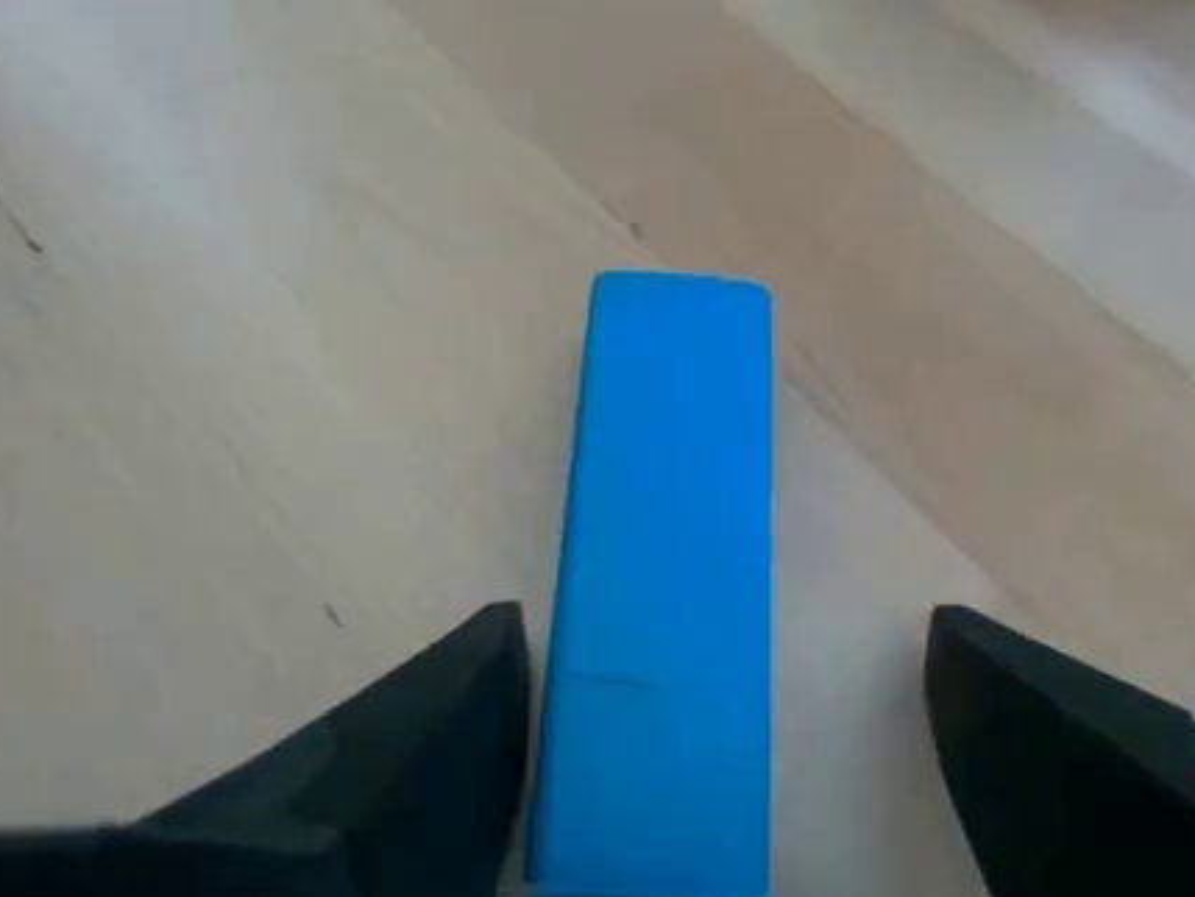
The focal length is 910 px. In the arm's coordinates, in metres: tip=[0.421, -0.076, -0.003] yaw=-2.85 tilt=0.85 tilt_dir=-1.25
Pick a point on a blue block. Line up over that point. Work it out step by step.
Blue block: at (653, 820)
Spot straight below the gripper: (733, 648)
Offset right in the image ≈ -0.009 m
Offset up in the image ≈ -0.021 m
Image right, in the arm's axes = (cos(yaw), sin(yaw)) = (cos(-2.85), sin(-2.85)) = (-0.958, -0.287)
Image up, in the arm's axes = (-sin(yaw), cos(yaw)) = (0.287, -0.958)
Move = offset right * image right + offset up * image up = -0.009 * (-0.958, -0.287) + (-0.021) * (0.287, -0.958) = (0.003, 0.023) m
Goal = tip + move = (0.421, -0.076) + (0.003, 0.023) = (0.424, -0.053) m
Length of the move = sqrt(0.003^2 + 0.023^2) = 0.023 m
Lined up already (within 0.02 m)? 0.023 >= 0.02, so no
